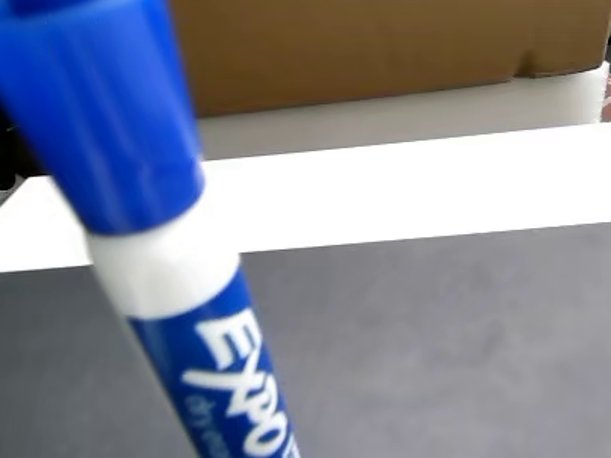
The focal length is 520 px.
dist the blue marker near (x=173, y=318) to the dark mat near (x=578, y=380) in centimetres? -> 11.7 centimetres.
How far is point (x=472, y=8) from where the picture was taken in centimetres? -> 32.7 centimetres.
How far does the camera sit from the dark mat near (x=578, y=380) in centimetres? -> 13.5 centimetres.
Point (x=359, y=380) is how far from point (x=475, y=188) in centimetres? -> 10.2 centimetres.
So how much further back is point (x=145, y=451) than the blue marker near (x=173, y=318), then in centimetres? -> 7.9 centimetres.
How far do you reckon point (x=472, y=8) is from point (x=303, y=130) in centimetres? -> 13.7 centimetres.
